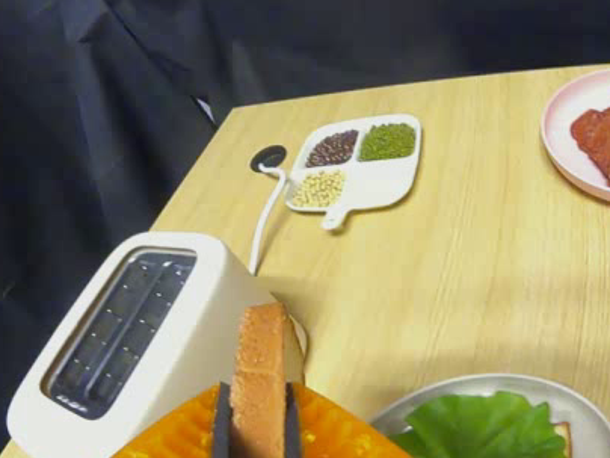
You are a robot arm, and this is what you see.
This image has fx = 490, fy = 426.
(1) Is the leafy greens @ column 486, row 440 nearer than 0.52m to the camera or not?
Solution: yes
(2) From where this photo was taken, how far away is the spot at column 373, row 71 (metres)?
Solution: 0.844m
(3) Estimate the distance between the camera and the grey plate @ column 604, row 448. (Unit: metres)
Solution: 0.246m
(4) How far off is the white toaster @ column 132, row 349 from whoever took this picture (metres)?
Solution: 0.297m
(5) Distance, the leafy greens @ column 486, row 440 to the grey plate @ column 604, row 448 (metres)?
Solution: 0.084m
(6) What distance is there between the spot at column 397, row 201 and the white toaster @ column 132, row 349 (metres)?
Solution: 0.335m
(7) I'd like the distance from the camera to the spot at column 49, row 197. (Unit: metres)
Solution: 0.905m
